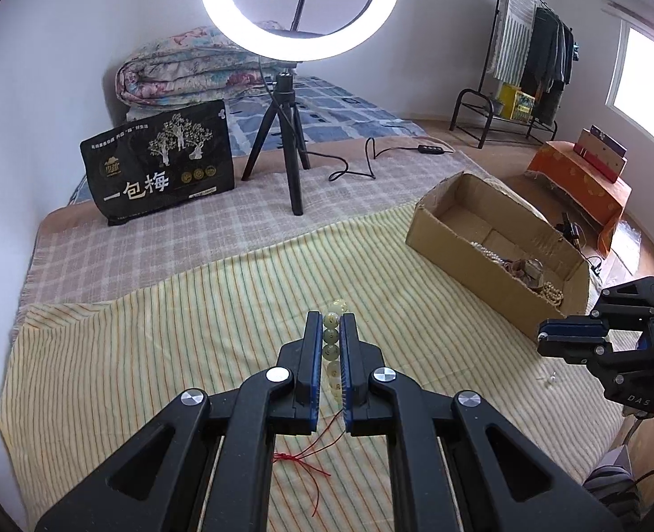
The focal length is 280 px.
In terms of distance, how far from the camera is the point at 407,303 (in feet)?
0.95

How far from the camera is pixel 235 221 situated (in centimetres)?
36.3

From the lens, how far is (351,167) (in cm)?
48.8

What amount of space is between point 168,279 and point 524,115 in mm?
2595

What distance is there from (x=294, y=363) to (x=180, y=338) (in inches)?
8.00

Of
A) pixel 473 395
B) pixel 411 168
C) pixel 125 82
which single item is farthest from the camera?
pixel 125 82

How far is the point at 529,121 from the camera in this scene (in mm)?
1868

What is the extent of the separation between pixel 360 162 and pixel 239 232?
0.943 feet

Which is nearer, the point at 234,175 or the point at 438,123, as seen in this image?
the point at 234,175

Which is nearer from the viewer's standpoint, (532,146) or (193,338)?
(193,338)

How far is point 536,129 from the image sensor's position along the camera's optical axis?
7.209ft

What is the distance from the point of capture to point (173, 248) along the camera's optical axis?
316 millimetres

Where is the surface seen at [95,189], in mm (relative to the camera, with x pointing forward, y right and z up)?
(286, -340, 105)

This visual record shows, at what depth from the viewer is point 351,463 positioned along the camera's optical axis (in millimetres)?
179

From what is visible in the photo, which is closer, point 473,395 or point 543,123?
point 473,395

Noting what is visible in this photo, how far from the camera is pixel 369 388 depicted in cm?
7.8

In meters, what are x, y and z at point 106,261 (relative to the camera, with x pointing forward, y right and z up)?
(0.286, -0.299, 0.001)

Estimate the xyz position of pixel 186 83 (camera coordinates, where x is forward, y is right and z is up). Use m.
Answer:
(0.739, -0.515, 0.651)

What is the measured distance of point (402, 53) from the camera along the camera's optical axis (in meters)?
1.41

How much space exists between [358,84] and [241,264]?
1694 millimetres

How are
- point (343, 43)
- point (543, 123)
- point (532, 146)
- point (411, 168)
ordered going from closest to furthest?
point (343, 43) → point (411, 168) → point (543, 123) → point (532, 146)

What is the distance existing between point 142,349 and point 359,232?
0.29 metres

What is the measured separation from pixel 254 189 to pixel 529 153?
8.189 ft
